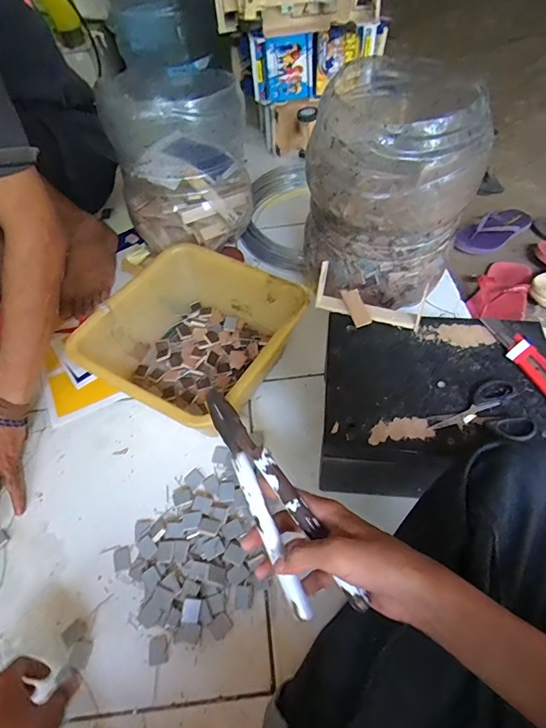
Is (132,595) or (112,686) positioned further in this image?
(132,595)

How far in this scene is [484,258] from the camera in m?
0.994

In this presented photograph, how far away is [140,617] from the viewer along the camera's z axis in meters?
0.510

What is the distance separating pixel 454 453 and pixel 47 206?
0.581 m

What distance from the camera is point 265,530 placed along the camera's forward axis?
0.387 meters

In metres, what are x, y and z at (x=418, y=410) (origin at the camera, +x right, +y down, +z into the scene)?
(0.171, 0.054, 0.507)

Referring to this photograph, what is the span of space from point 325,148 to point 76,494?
1.869 ft

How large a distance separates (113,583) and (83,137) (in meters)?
0.693

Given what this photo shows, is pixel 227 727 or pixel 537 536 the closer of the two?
pixel 537 536

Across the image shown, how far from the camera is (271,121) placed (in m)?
1.032

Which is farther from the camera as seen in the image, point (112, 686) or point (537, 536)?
point (112, 686)

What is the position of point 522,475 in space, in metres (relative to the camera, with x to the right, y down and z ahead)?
(0.211, 0.094, 0.366)

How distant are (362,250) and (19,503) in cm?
59.2

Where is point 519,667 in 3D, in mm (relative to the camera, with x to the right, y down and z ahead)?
(169, 208, 296)

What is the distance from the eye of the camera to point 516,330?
55.5 cm

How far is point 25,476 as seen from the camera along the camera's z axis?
2.025 feet

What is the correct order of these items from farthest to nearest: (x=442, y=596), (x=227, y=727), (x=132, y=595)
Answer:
(x=132, y=595)
(x=227, y=727)
(x=442, y=596)

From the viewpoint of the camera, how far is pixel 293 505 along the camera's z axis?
0.372 metres

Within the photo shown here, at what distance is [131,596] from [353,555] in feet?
1.104

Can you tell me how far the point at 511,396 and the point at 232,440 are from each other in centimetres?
32.7

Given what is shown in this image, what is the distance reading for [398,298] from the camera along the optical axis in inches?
27.20

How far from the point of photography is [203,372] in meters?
0.693

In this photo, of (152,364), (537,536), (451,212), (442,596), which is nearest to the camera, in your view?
(442,596)
